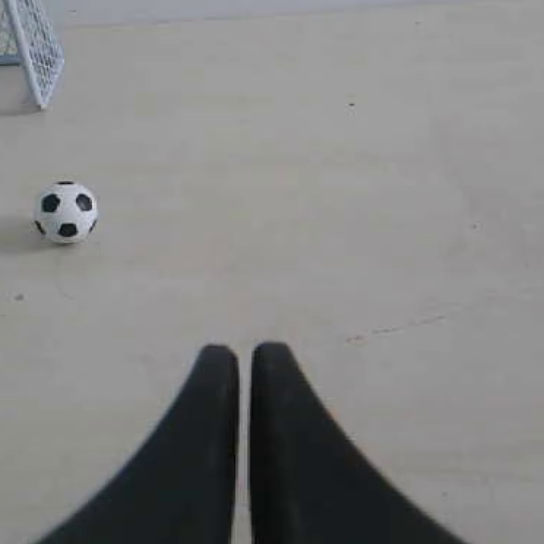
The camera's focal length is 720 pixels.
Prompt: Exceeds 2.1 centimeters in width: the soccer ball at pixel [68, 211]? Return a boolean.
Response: True

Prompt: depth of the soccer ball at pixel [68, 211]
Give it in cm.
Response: 40.0 centimeters

